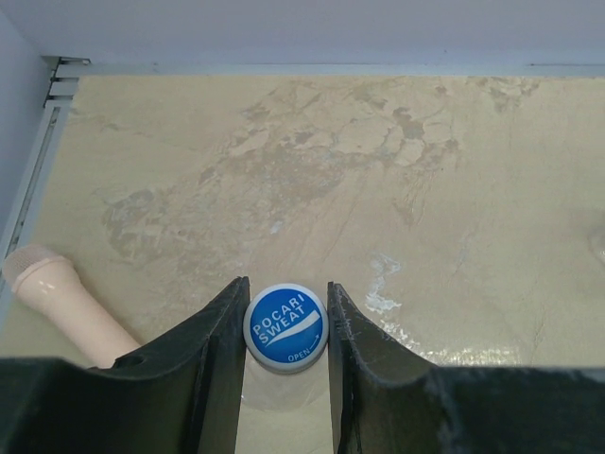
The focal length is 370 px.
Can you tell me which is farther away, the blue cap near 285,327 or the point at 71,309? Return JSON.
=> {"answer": "point at 71,309"}
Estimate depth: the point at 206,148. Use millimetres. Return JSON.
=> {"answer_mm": 411}
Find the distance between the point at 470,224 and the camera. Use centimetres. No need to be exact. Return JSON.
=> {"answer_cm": 38}
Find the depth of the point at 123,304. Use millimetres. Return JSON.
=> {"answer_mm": 340}
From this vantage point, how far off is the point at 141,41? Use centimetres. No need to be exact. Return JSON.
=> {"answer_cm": 45}
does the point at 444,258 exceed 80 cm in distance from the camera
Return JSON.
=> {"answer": false}
